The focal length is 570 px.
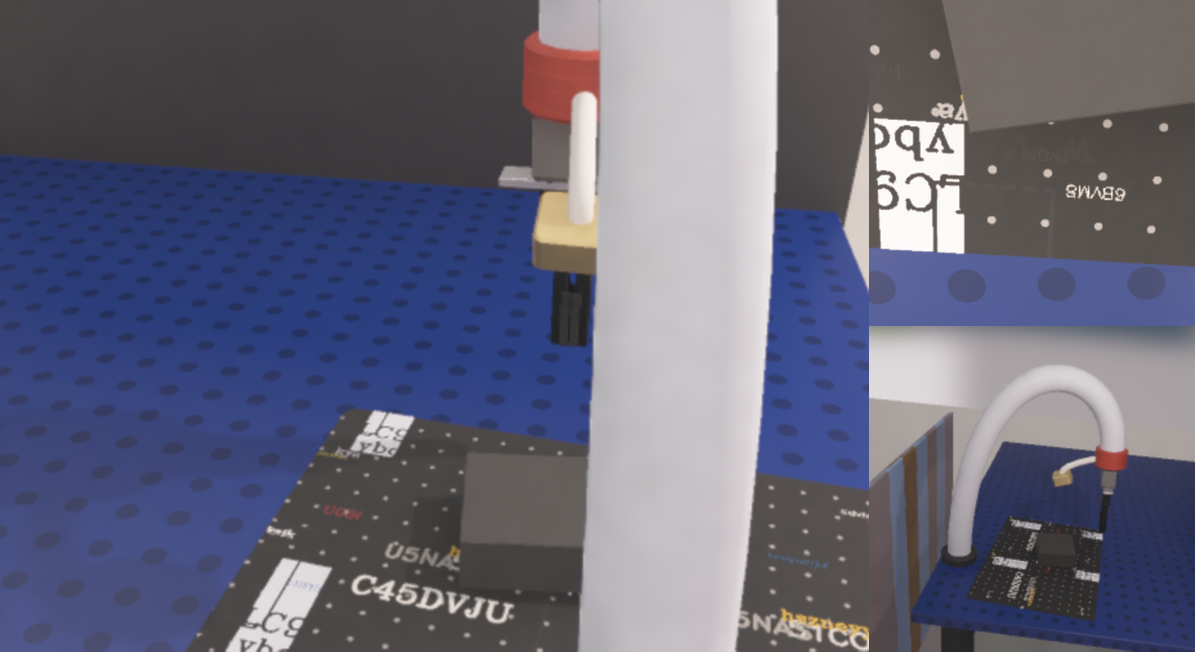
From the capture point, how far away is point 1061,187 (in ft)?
0.737

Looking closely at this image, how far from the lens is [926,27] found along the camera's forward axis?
20.9cm

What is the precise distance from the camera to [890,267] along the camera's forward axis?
243 millimetres

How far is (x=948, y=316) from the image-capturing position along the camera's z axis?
24.9 cm

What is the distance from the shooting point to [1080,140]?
218mm

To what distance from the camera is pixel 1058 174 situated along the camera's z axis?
0.732 feet

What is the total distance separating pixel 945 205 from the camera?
0.231 m
